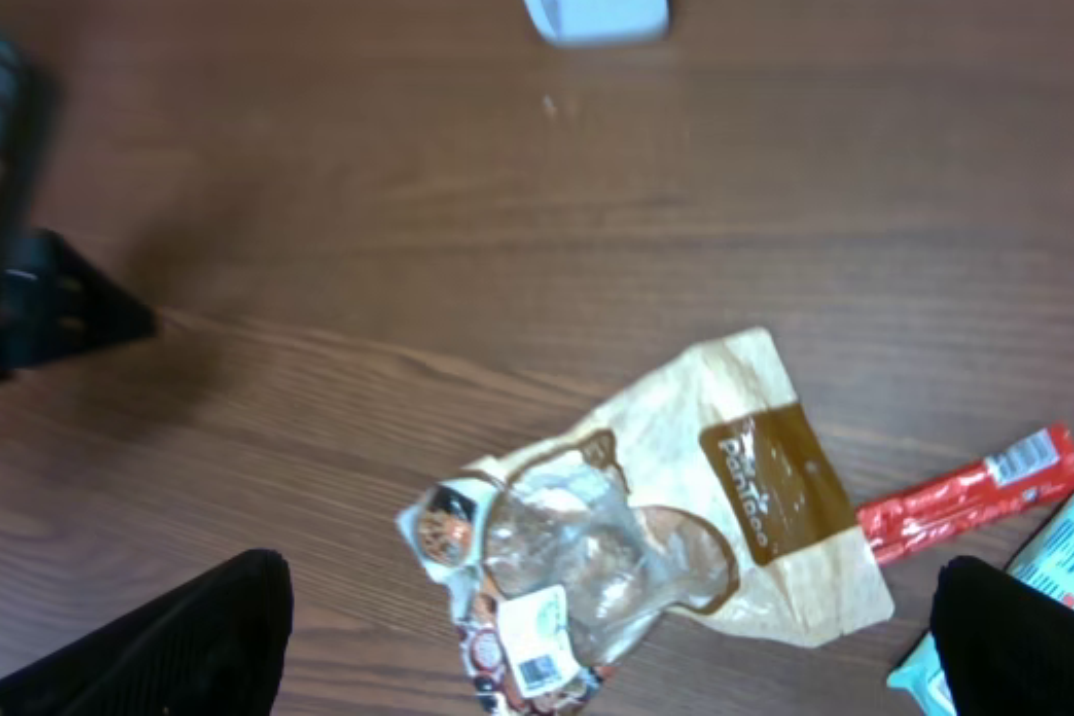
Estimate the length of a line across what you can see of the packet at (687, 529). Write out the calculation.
Real span ~ 21.3 cm
Endpoints: (461, 635), (829, 464)
Span in pixels = sqrt((829 - 461)**2 + (635 - 464)**2) = 406 px
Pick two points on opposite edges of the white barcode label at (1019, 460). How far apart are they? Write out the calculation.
Real span ~ 3.3 cm
Endpoints: (992, 475), (1052, 444)
Span in pixels = sqrt((1052 - 992)**2 + (475 - 444)**2) = 68 px
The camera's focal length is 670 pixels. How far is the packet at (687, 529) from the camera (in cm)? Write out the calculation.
Depth = focal length * real span / span in pixels = 670 * 21.3 / 406 = 35.2 cm
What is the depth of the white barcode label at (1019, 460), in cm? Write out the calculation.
Depth = focal length * real span / span in pixels = 670 * 3.3 / 68 = 32.5 cm
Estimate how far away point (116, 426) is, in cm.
46.7
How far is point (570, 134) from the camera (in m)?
0.437
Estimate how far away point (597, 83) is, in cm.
44.2
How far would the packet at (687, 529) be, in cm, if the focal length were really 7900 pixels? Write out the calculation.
Depth = focal length * real span / span in pixels = 7900 * 21.3 / 406 = 414.5 cm
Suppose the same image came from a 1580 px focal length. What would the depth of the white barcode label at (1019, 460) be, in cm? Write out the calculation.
Depth = focal length * real span / span in pixels = 1580 * 3.3 / 68 = 76.7 cm
